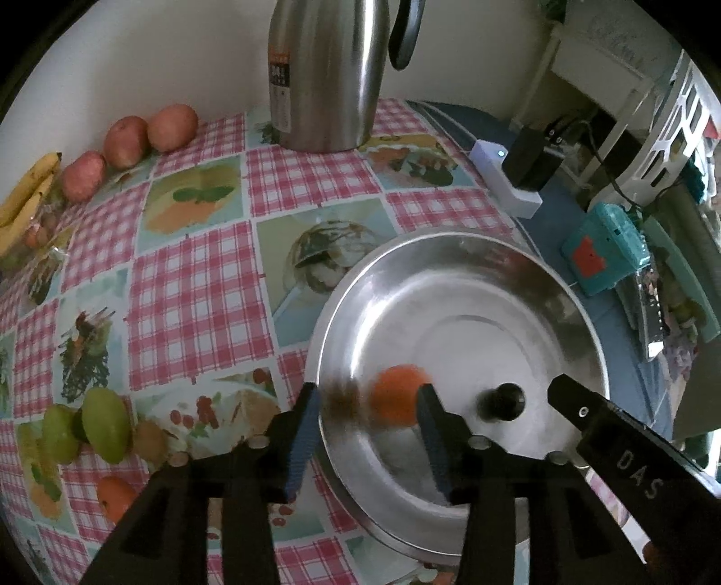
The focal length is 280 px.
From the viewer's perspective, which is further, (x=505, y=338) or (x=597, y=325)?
(x=597, y=325)

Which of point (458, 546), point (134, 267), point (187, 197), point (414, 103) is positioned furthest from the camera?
point (414, 103)

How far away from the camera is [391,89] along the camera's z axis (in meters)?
0.344

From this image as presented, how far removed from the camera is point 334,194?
0.239 metres

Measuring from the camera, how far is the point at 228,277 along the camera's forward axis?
0.193 m

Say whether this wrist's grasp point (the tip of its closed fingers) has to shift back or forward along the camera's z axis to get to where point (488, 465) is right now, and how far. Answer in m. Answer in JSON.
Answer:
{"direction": "back", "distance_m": 0.064}

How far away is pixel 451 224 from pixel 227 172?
0.784 ft

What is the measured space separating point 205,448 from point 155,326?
101 millimetres

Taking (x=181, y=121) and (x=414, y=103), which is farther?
(x=414, y=103)

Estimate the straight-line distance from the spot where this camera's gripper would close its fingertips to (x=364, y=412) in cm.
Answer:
4.4

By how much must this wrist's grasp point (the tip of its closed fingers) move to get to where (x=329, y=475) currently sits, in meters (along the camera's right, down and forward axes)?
(-0.018, 0.045, -0.008)

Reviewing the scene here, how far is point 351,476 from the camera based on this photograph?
130mm

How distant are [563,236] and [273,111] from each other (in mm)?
381

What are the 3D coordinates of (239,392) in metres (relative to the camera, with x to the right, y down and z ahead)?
(-0.082, 0.049, 0.163)

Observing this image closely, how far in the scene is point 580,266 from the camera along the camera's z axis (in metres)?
0.237

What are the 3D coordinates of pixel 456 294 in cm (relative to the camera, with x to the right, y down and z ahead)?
(7.2, -1.8, 21.1)

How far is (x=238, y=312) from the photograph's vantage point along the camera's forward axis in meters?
0.184

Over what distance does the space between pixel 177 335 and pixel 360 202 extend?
192 millimetres

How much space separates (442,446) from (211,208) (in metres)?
0.263

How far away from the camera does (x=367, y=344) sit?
0.183 m

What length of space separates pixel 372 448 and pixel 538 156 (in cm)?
29.6

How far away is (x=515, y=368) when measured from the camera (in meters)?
0.195

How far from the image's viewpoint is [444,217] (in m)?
0.247

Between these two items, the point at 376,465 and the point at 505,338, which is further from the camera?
the point at 505,338

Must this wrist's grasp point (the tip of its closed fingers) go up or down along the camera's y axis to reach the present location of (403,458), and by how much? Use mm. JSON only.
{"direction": "down", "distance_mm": 55}

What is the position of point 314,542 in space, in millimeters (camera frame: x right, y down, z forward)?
(-32, 142, 129)

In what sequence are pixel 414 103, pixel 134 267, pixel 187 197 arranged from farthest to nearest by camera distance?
pixel 414 103, pixel 187 197, pixel 134 267
